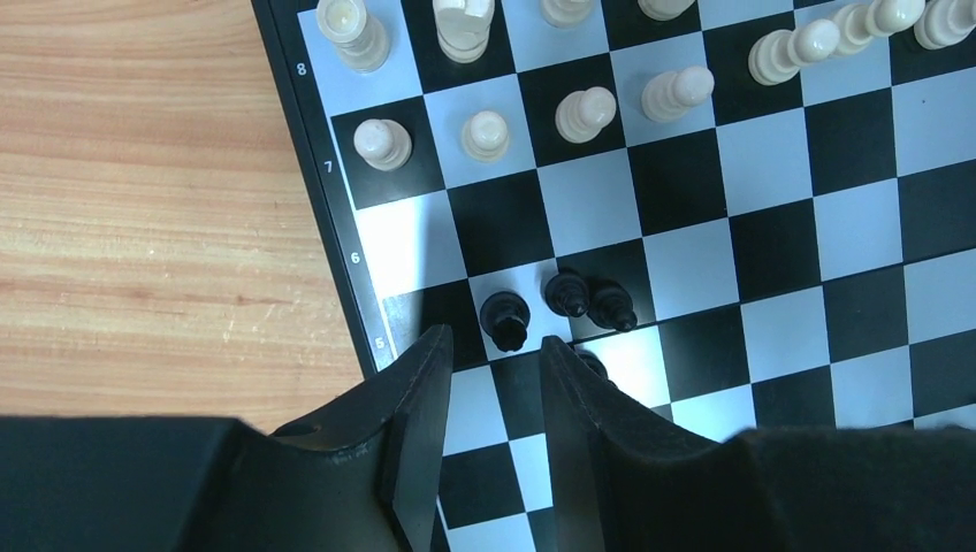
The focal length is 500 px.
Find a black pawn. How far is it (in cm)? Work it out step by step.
Position in the image: (503, 315)
Opposite edges: (486, 300), (525, 339)
Apparent size = √((525 − 486)² + (339 − 300)²) = 55 px
True size ≈ 2.0 cm
Distance = focal length × true size ÷ apparent size = 500 × 2.0 ÷ 55 = 18.2 cm
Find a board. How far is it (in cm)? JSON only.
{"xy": [770, 213], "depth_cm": 17.5}
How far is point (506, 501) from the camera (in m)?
0.192
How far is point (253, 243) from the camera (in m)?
0.185
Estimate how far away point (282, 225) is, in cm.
18.4
